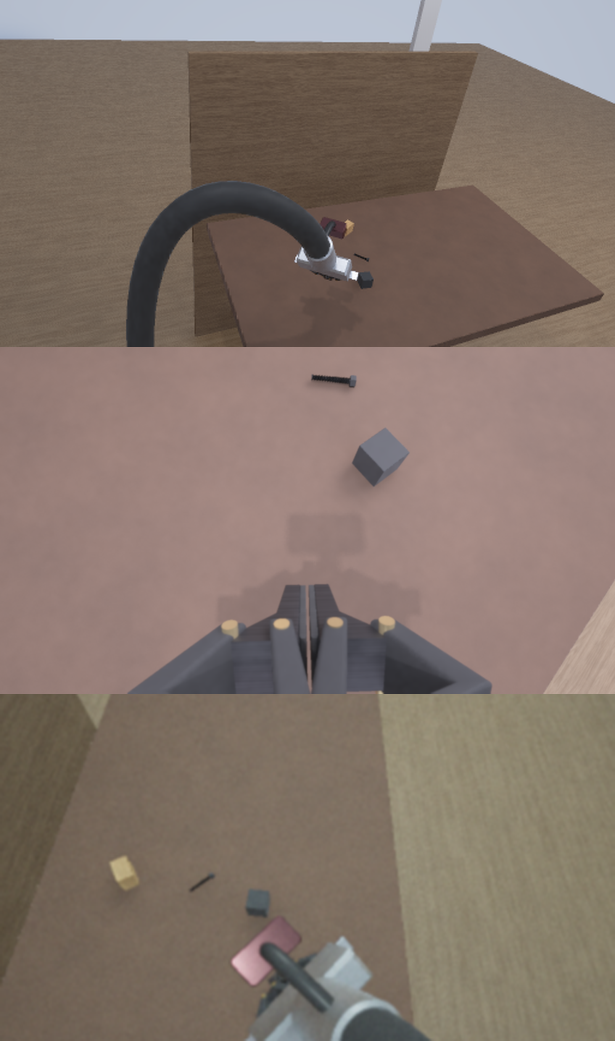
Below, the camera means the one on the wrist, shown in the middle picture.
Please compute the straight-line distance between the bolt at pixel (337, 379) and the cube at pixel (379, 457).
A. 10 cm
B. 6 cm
A. 10 cm

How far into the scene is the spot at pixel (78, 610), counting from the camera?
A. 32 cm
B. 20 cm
B. 20 cm

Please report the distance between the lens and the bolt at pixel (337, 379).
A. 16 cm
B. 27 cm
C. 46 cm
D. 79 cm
B. 27 cm

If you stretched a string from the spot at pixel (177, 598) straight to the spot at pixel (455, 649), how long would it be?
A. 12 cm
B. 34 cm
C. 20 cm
C. 20 cm

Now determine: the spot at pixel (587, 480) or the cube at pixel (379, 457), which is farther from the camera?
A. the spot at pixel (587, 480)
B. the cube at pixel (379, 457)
A. the spot at pixel (587, 480)

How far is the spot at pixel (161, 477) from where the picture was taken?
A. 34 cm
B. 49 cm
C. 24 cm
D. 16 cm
C. 24 cm

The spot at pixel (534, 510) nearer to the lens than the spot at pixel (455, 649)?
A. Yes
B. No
B. No

